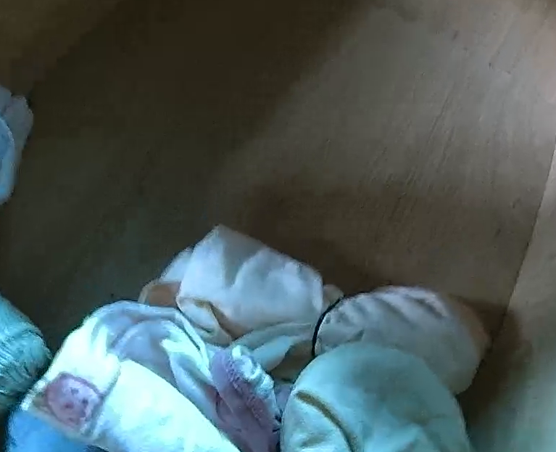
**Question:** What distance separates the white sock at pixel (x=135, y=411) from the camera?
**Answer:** 11 centimeters.

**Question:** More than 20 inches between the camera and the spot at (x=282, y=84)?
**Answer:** No.

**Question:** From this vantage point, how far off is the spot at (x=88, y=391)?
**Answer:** 11 centimeters.

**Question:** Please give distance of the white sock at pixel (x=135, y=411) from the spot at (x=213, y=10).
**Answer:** 25 centimeters.

